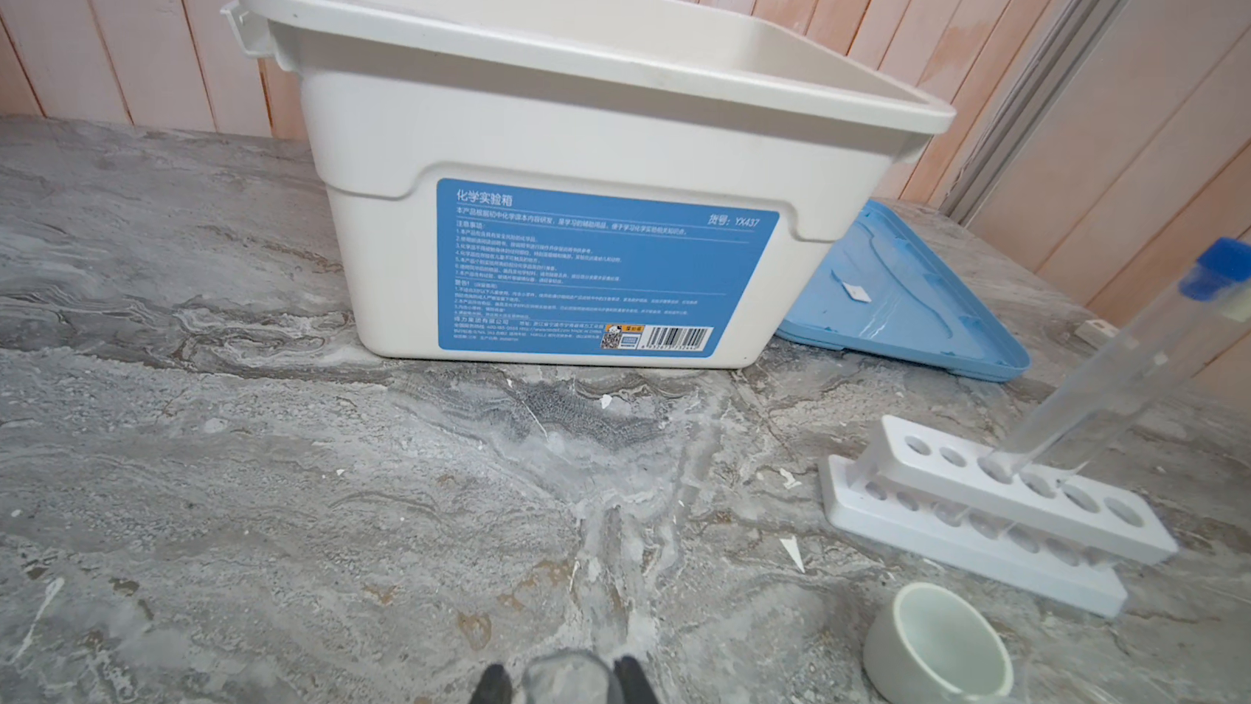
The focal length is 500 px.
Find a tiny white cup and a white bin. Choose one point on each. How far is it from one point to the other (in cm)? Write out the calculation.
Tiny white cup: at (960, 658), depth ≈ 21.0 cm
White bin: at (601, 163), depth ≈ 23.1 cm
Offset across the image ≈ 25.5 cm
Depth offset = 23.1 − 21.0 = 2.1 cm
Straight-line distance = √(offset across the image² + depth offset²) = √(25.5² + 2.1²) = 25.6 cm
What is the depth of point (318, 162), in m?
0.223
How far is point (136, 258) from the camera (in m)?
0.337
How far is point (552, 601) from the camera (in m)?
0.222
